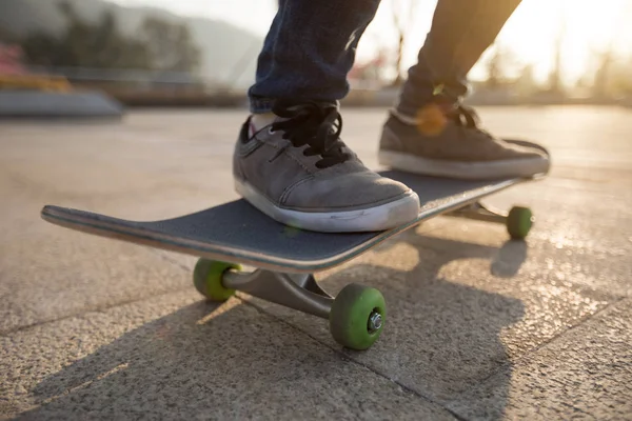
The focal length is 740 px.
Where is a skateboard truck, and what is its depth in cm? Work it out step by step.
Location: (300, 296)
Edges: (195, 268), (382, 321)
Size in pixels = sqrt((382 - 195)**2 + (321 - 268)**2) = 194 px
Physical size ~ 21.9 cm
Distance = focal length * physical size / size in pixels = 740 * 21.9 / 194 = 83.5 cm
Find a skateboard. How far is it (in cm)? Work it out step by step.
Location: (298, 247)
Edges: (45, 218), (526, 235)
Size in pixels = sqrt((526 - 45)**2 + (235 - 218)**2) = 481 px
Physical size ~ 52.2 cm
Distance = focal length * physical size / size in pixels = 740 * 52.2 / 481 = 80.3 cm
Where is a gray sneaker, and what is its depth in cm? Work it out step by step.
Location: (315, 175)
Edges: (239, 139), (412, 219)
Size in pixels = sqrt((412 - 239)**2 + (219 - 139)**2) = 191 px
Physical size ~ 22.5 cm
Distance = focal length * physical size / size in pixels = 740 * 22.5 / 191 = 87.2 cm
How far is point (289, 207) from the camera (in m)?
0.851
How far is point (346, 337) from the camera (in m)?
0.769
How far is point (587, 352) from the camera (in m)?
0.774
